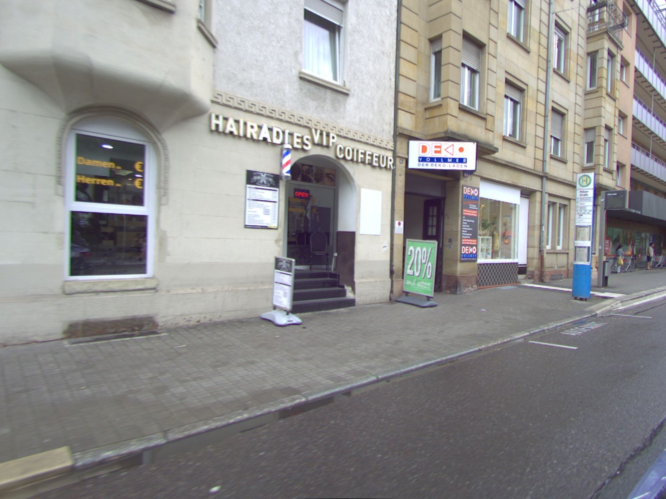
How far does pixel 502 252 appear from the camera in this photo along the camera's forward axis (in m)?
15.0

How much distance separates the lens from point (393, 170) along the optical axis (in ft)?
32.6

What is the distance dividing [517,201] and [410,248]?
6.34 meters

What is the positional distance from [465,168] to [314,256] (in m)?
4.72

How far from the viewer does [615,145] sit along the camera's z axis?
1852cm

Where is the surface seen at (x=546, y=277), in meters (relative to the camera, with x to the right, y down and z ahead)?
(8.16, 1.02, 15.48)

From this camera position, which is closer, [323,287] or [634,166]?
[323,287]

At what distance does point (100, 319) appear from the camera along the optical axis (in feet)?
19.6

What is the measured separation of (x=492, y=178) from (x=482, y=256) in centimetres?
255

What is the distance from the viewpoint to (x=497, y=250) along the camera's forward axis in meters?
15.1

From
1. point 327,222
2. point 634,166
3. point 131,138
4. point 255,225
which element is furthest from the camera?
point 634,166

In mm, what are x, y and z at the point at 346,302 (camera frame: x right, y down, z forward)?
(289, 1098, 8944)

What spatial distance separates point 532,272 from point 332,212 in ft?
28.3

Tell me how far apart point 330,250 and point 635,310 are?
7897 millimetres

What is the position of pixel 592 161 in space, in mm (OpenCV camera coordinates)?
(11517, -3770, 17888)

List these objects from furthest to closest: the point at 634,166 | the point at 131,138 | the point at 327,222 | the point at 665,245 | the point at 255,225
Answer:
the point at 665,245 → the point at 634,166 → the point at 327,222 → the point at 255,225 → the point at 131,138

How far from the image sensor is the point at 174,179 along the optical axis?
21.7ft

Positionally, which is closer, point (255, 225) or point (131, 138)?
point (131, 138)

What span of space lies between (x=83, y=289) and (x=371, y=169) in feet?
20.0

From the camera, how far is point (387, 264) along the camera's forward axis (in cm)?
993

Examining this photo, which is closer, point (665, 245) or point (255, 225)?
point (255, 225)

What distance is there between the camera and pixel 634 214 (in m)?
23.7

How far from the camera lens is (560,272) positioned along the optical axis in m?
16.5
